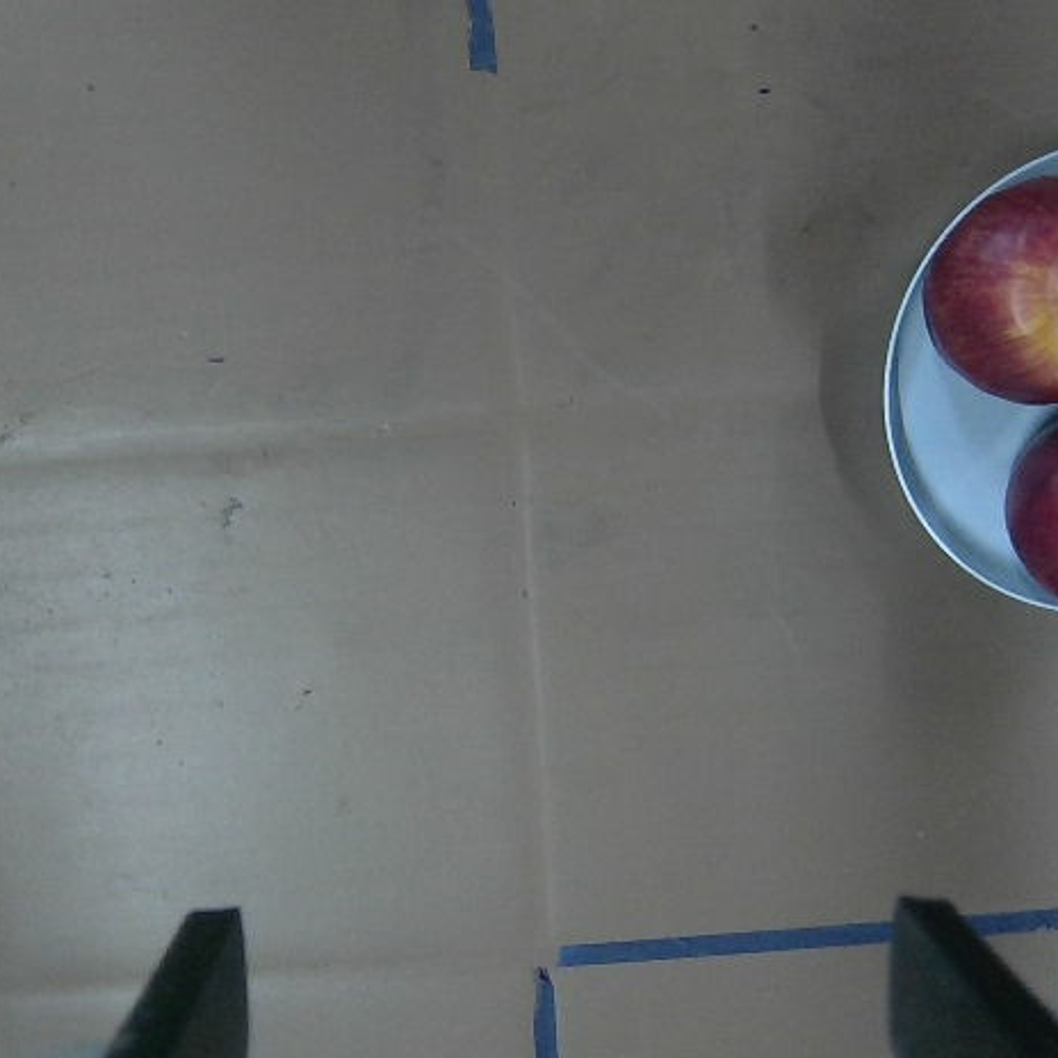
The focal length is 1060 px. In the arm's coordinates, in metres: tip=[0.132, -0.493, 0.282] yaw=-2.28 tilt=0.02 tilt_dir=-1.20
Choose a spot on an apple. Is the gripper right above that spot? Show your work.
Apple: pixel (1050, 286)
Going straight down, the gripper lands at: (507, 622)
Error right in the image ≈ 0.184 m
Error up in the image ≈ 0.122 m
Image right, in the arm's axes = (cos(yaw), sin(yaw)) = (cos(-2.28), sin(-2.28)) = (-0.651, -0.759)
Image up, in the arm's axes = (-sin(yaw), cos(yaw)) = (0.759, -0.651)
Move = error right × image right + error up × image up = 0.184 × (-0.651, -0.759) + 0.122 × (0.759, -0.651) = (-0.027, -0.219) m
New position = tip + move = (0.132, -0.493) + (-0.027, -0.219) = (0.105, -0.712) m
Distance to move = √((-0.027)² + (-0.219)²) = 0.221 m
Lined up (within 0.02 m)? 0.221 ≥ 0.02, so no
